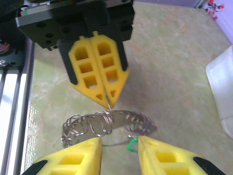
Query: Estimate depth: the surface at 12,10.
Result: Along the camera's viewing axis, the surface at 12,10 is 28.6 cm out.
Query: Am I right that the surface at 168,59 is closer to the camera than the surface at 12,109, or not? Return a boolean.
Result: False
Query: Compute the depth of the surface at 79,104 in camera coordinates.
Result: The estimated depth of the surface at 79,104 from the camera is 31.5 cm.
Query: What's the depth of the surface at 153,102 in this frame?
Result: Seen from the camera, the surface at 153,102 lies at a depth of 36.0 cm.
Query: Is the surface at 75,97 more than 10 cm from where the picture was taken? Return a boolean.
Result: True
Query: Distance of the surface at 220,165 relative to the surface at 168,59?
Result: As the crow flies, the surface at 168,59 to the surface at 220,165 is 30.5 cm.
